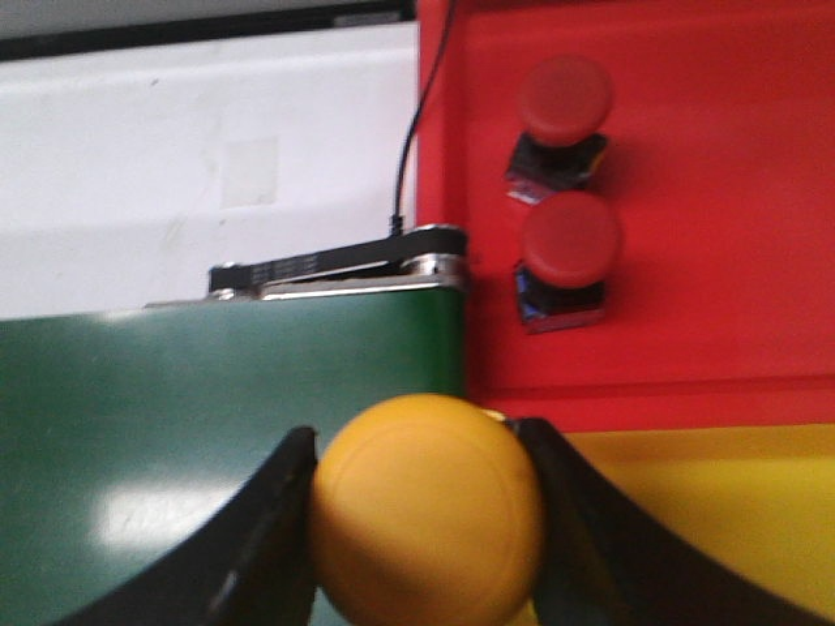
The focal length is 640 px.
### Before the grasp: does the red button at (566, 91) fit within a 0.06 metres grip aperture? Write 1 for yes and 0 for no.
1

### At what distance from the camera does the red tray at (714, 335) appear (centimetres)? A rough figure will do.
Roughly 29 centimetres

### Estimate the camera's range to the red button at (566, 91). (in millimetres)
Roughly 258 millimetres

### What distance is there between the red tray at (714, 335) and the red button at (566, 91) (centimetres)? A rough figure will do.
Roughly 13 centimetres

